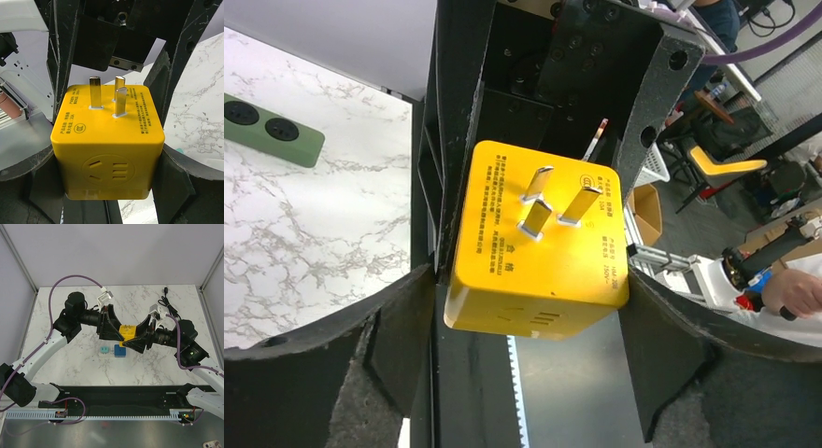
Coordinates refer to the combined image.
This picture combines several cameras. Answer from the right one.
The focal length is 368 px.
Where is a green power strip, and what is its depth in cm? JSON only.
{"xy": [273, 131], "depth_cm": 45.7}
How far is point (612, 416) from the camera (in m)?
0.599
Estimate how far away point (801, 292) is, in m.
0.905
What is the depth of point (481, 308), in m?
0.125
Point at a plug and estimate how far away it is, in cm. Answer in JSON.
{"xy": [537, 265], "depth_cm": 11.9}
